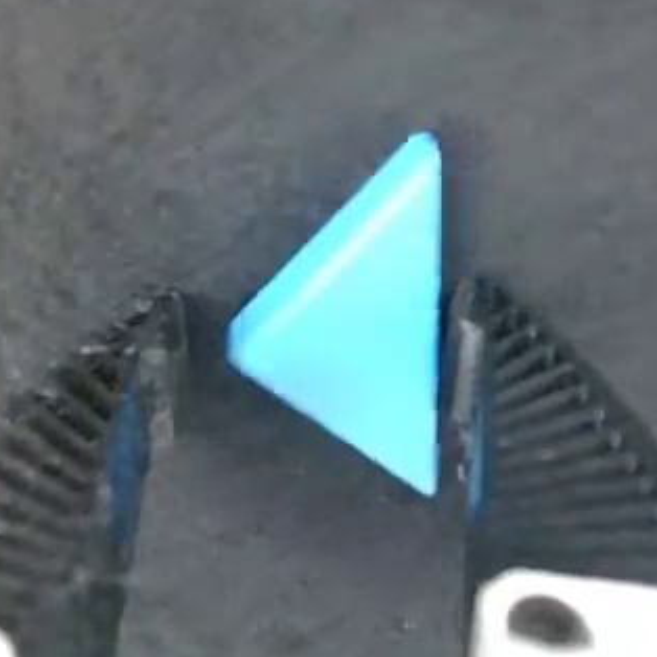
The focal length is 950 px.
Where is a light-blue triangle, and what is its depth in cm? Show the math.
Position in the image: (358, 321)
Opposite edges: (237, 313), (440, 313)
Apparent span = 440 - 237 = 203 px
True span ≈ 2.5 cm
Distance = focal length · true span / apparent span = 950 · 2.5 / 203 = 11.7 cm
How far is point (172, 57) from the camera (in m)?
0.105
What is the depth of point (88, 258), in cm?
11.5
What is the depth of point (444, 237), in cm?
11.6
